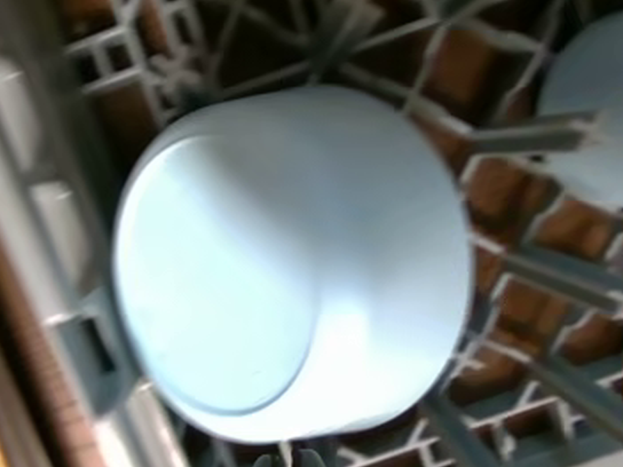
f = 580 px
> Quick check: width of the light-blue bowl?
approx. 11.0 cm
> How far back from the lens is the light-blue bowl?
approx. 14.9 cm
